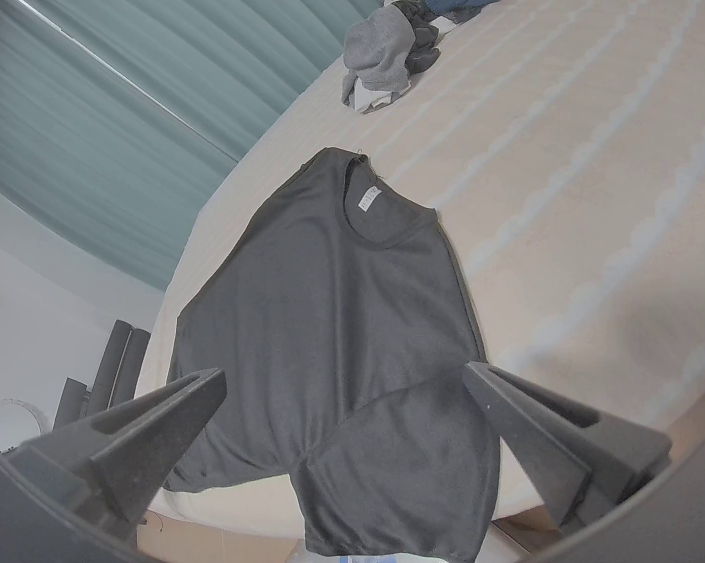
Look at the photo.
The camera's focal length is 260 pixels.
**Question:** How far away from the viewer does point (132, 226) sit? (in millimeters) Just the number.
**Answer:** 1650

**Question:** Find the depth of point (102, 265). (in millimeters) Just the number.
**Answer:** 1791

**Question:** Figure out the depth difference between point (145, 282) and the closer point (433, 76)
(in millimeters) Just the number.
**Answer:** 1792

**Question:** From where this photo was taken, how far away is point (466, 128)? (in millimeters) Just the number.
**Answer:** 249

**Question:** Tell me the distance from the camera to point (200, 50). (in millimeters) Just the number.
**Answer:** 908

**Question:** Depth reading at point (387, 36)? (in millimeters) Just the number.
**Answer:** 323

**Question:** For the log: distance between point (102, 265) and point (200, 50)? (in millimeters) Just the number.
**Answer:** 2058

